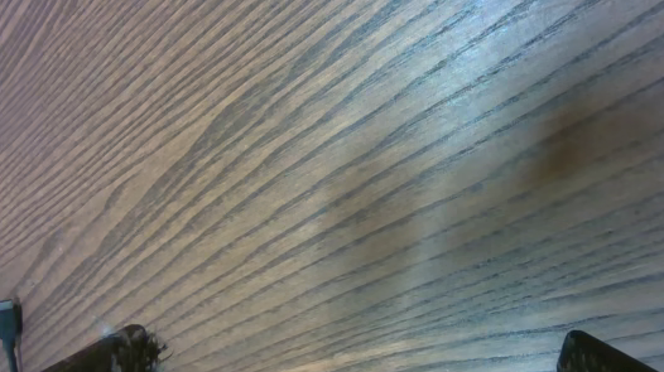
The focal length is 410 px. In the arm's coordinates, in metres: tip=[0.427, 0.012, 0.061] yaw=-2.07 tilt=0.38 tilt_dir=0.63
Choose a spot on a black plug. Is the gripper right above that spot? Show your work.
Black plug: pixel (8, 308)
Spot straight below the gripper: (423, 247)
Offset right in the picture: about -0.280 m
Offset up in the picture: about -0.086 m
Picture right, in the arm's axes = (cos(yaw), sin(yaw)) = (cos(-2.07), sin(-2.07)) = (-0.479, -0.878)
Picture up, in the arm's axes = (-sin(yaw), cos(yaw)) = (0.878, -0.479)
Move = offset right * picture right + offset up * picture up = -0.280 * (-0.479, -0.878) + (-0.086) * (0.878, -0.479) = (0.059, 0.287) m
New position = tip + move = (0.427, 0.012) + (0.059, 0.287) = (0.486, 0.299) m
Distance to move = sqrt(0.059^2 + 0.287^2) = 0.293 m
Lined up (within 0.02 m)? 0.293 >= 0.02, so no
